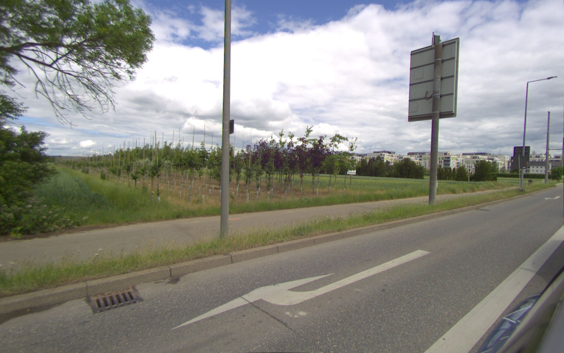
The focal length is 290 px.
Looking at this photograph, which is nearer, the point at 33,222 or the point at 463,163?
the point at 33,222

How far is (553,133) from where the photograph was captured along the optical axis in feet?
144

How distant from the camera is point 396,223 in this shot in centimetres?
833

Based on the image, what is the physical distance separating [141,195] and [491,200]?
58.9ft

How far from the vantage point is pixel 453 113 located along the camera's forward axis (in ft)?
44.4

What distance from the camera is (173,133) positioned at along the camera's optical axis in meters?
20.8

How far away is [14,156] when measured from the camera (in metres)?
8.22

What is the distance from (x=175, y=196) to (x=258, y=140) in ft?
41.0

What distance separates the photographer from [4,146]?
8102 millimetres

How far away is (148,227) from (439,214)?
32.4 feet

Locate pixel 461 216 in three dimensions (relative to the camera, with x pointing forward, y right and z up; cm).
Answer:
(1026, 643, -147)

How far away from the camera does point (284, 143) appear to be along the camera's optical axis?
3255 centimetres

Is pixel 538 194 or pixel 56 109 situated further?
pixel 538 194

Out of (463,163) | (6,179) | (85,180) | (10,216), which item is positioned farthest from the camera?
(463,163)

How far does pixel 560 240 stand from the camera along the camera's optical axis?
6.70m

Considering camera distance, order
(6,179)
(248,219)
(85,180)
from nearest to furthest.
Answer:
(6,179)
(248,219)
(85,180)

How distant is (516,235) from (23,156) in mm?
13844

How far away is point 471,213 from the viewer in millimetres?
11175

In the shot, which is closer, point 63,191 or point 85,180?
point 63,191

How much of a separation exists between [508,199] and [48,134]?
72.7ft

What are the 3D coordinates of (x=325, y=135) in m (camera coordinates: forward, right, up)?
(28.00, 4.59, 3.46)

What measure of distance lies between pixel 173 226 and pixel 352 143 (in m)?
18.8

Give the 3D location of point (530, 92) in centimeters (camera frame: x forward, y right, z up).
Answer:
(2743, 2375, 728)
